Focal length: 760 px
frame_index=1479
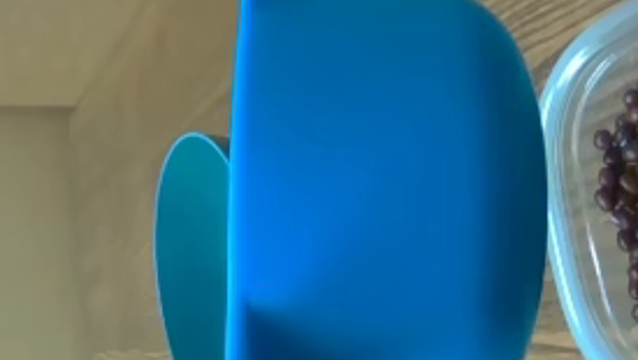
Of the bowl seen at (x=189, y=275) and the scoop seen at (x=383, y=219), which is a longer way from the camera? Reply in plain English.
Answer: Between the bowl seen at (x=189, y=275) and the scoop seen at (x=383, y=219), the greater distance from the camera belongs to the bowl.
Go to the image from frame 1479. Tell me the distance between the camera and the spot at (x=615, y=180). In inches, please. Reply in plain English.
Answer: Looking through the camera, the spot at (x=615, y=180) is about 9 in away.
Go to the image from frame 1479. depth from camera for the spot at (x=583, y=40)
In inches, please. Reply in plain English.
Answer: The spot at (x=583, y=40) has a depth from the camera of 9 in.
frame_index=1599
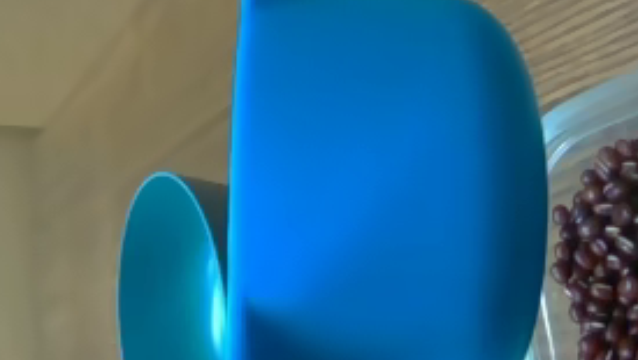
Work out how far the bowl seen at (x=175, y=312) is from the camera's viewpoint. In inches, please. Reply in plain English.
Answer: Seen from the camera, the bowl seen at (x=175, y=312) lies at a depth of 19 in.
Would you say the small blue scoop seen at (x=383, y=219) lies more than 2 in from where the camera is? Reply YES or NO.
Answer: YES
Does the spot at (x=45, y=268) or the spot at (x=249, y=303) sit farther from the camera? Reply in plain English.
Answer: Between the spot at (x=249, y=303) and the spot at (x=45, y=268), the one that lies farther from the camera is the spot at (x=45, y=268).
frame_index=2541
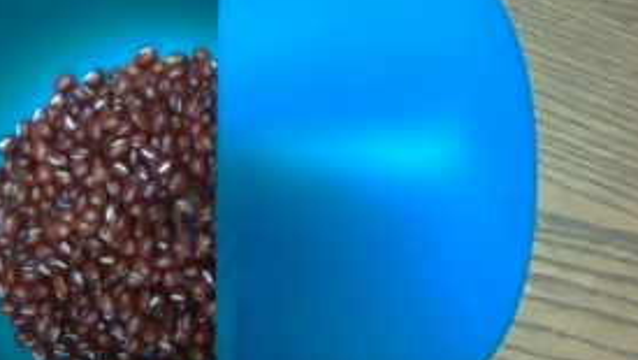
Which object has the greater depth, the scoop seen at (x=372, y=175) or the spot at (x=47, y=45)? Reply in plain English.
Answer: Comparing how far the scoop seen at (x=372, y=175) and the spot at (x=47, y=45) are from the camera, the farther is the spot at (x=47, y=45).
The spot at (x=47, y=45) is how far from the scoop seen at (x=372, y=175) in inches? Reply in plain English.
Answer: Straight-line distance, the scoop seen at (x=372, y=175) to the spot at (x=47, y=45): 7 in.
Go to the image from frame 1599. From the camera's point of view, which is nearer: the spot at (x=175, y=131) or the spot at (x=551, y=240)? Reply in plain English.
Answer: Depth-wise, of the spot at (x=175, y=131) and the spot at (x=551, y=240), the nearer is the spot at (x=551, y=240).
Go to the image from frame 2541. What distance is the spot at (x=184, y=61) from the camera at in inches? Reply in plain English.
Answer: Measured from the camera, the spot at (x=184, y=61) is 10 in away.
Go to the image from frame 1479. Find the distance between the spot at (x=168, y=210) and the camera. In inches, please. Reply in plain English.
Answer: Measured from the camera, the spot at (x=168, y=210) is 19 in away.
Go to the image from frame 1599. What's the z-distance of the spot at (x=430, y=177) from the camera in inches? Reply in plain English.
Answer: The spot at (x=430, y=177) is at a depth of 4 in.
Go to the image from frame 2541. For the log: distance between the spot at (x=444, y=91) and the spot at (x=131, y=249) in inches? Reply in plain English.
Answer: A straight line from the spot at (x=444, y=91) to the spot at (x=131, y=249) would be 7 in long.
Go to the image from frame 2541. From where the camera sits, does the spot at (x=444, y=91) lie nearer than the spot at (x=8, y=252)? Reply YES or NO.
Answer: YES
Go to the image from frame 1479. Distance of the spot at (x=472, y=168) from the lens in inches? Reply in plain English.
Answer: The image puts the spot at (x=472, y=168) at a depth of 4 in.
